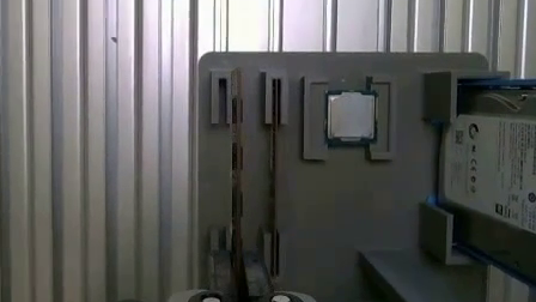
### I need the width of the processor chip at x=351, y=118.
33 mm

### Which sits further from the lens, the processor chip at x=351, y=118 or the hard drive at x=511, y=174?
The processor chip

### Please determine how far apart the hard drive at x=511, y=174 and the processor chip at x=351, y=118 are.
99 mm

